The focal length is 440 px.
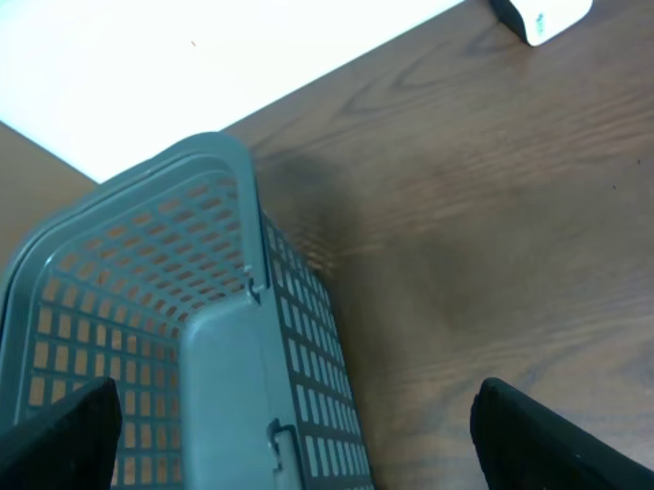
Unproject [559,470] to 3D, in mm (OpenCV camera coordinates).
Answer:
(34, 33, 68)

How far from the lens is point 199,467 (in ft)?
1.759

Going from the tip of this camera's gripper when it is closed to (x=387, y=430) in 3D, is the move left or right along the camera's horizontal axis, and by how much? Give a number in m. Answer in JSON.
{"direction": "right", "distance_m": 0.075}

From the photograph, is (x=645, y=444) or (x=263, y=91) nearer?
(x=645, y=444)

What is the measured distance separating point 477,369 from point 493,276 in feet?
0.346

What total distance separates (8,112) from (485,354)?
800 mm

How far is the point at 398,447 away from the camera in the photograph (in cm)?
48.6

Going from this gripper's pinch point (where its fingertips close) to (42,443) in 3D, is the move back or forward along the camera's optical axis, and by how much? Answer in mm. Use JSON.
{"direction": "back", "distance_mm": 27}

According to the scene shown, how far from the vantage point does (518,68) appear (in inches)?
23.93

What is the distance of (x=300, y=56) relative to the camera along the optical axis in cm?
71.5

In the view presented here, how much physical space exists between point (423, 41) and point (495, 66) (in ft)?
0.418

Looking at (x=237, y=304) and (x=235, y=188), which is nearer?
(x=235, y=188)

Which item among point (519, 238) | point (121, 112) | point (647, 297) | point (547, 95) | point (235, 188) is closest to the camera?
point (235, 188)

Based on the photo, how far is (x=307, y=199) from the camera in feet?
2.164

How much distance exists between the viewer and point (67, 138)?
0.751 meters

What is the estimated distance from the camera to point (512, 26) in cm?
62.2

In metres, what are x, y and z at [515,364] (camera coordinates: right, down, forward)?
(0.196, 0.125, 0.477)

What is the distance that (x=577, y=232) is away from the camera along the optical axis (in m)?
0.503

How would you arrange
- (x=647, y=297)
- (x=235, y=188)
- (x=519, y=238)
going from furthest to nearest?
(x=519, y=238) > (x=647, y=297) > (x=235, y=188)

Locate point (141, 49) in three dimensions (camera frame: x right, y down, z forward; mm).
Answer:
(-285, -299, 653)

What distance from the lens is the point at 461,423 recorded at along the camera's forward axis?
0.474 metres

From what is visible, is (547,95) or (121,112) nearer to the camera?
(547,95)

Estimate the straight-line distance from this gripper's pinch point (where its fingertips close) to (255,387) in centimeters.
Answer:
48.6

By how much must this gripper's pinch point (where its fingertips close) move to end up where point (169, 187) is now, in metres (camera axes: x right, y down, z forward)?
(-0.139, -0.088, 0.310)

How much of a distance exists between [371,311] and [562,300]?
0.678ft

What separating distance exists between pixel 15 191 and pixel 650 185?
0.856 meters

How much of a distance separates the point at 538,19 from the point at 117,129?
671 millimetres
